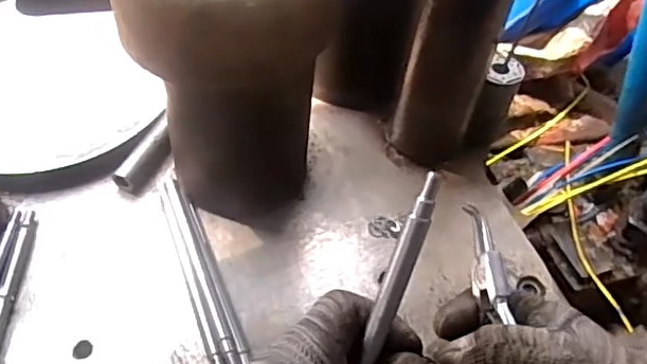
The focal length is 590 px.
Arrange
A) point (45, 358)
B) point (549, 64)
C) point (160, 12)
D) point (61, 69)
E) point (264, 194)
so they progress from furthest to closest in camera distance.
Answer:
point (549, 64)
point (61, 69)
point (264, 194)
point (45, 358)
point (160, 12)

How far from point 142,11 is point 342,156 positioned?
0.251m

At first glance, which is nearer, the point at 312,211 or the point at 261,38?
the point at 261,38

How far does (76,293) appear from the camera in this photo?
42.9cm

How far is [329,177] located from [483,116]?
13.9cm

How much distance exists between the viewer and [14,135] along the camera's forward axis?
1.595ft

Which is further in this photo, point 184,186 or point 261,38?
point 184,186

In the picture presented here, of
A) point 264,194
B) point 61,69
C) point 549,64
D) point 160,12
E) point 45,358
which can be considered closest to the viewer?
point 160,12

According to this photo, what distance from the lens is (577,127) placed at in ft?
2.307

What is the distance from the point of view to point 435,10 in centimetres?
43.1

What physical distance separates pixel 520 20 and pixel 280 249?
17.25 inches

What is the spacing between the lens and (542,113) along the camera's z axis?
70.8cm

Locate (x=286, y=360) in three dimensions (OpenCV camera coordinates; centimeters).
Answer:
(-1.9, 8.4, 28.6)

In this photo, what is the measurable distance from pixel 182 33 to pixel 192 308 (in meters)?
0.203

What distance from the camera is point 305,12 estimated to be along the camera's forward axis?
1.102 ft

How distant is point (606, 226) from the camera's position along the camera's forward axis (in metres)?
0.608

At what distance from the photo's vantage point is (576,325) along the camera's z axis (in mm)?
330

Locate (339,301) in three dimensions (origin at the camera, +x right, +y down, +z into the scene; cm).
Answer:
(0.7, 6.1, 31.4)

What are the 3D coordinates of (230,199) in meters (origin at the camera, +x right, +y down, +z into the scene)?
(-0.075, 0.014, 0.469)

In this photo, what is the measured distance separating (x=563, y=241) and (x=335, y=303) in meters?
0.359

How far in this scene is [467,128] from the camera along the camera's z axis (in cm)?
52.4

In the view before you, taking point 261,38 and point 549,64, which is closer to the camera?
point 261,38

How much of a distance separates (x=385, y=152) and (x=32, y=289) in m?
0.312
